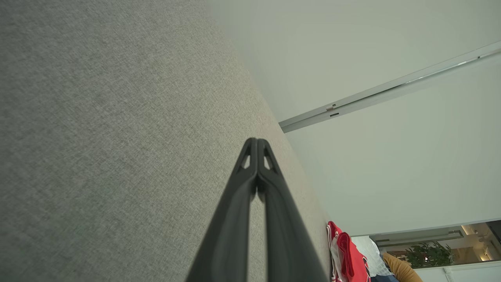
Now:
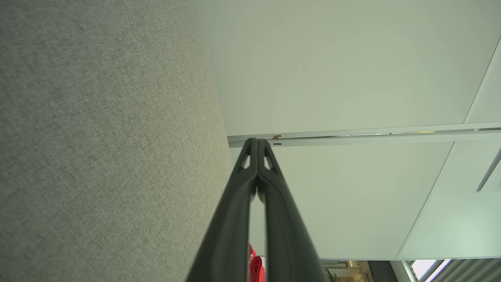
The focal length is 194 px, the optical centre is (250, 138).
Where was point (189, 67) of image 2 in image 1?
[214, 57]
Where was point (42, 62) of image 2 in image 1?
[80, 76]
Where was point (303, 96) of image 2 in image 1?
[348, 53]
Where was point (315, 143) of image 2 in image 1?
[380, 100]
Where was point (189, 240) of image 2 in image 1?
[260, 219]
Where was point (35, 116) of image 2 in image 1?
[87, 120]
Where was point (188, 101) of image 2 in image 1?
[221, 88]
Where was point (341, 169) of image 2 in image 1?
[422, 121]
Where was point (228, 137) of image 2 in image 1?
[281, 123]
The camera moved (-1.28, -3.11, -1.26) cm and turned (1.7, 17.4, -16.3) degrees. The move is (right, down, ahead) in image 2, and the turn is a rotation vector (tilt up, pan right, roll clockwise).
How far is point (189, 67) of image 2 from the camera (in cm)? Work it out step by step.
In image 1: (214, 57)
Lens distortion: small
With the camera's turn undone = (214, 57) rotated by (-1.7, -17.4, 16.3) degrees = (176, 41)
Parallax in y = 41 - 67 = -26 px
Pixels from centre = 41 - 138 = -97 px
Depth = (focal length × move down - pixels from centre × move ahead) / parallax = (194 × (-3.11) - (-97) × (-1.26)) / (-26) = (-603.34 - 122.22) / (-26) = -725.56 / (-26) = 27.9 cm
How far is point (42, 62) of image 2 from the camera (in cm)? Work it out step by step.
In image 1: (80, 76)
Lens distortion: too large to triangulate
Depth by eye ≈ 10.2 cm
